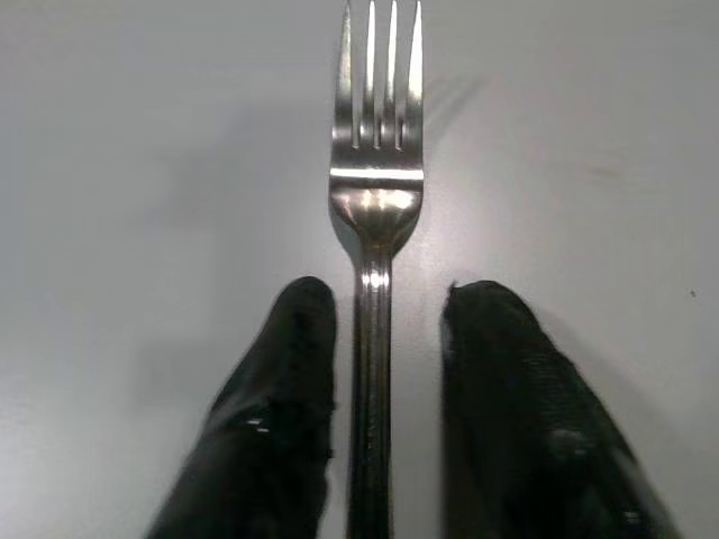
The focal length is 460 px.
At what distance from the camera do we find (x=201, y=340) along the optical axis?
0.105m

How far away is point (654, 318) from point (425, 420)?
2.24 inches

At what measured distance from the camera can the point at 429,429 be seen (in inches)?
3.79

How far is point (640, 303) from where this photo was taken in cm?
10.4

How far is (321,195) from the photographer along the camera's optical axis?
0.366 ft

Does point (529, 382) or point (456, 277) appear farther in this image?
point (456, 277)

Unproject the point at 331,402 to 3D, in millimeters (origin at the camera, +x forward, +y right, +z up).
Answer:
(88, -6, -27)

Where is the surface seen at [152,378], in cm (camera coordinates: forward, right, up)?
(10.3, -4.7, -2.6)

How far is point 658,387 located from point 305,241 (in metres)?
0.085

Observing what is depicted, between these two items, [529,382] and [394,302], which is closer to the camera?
[529,382]

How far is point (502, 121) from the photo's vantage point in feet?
0.390

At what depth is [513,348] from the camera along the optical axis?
0.083m

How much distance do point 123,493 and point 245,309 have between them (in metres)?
0.045

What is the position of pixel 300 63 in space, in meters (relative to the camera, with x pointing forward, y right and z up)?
(0.124, -0.016, 0.055)

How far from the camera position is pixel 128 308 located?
108mm

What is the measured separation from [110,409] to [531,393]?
88mm

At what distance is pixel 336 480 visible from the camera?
0.093m

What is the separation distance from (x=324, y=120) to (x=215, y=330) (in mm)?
59

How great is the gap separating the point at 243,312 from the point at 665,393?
0.095 meters

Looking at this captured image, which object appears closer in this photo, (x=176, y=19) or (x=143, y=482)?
(x=143, y=482)

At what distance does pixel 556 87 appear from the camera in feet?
0.398
